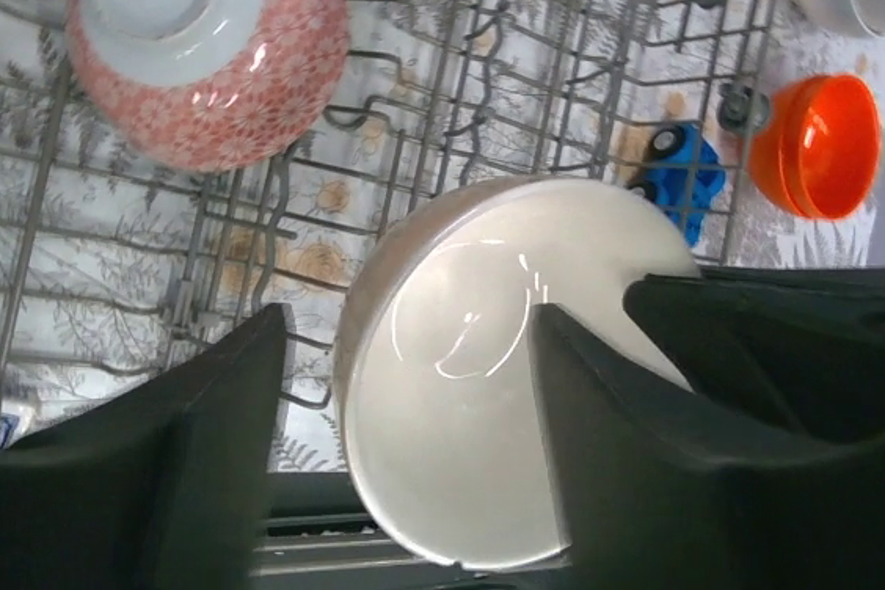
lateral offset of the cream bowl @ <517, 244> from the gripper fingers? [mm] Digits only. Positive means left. -33
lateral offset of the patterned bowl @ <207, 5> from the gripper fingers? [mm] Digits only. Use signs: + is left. +73
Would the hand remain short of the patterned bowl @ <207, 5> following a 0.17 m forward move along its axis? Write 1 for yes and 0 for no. 0
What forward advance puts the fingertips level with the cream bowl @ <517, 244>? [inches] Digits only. 2.4
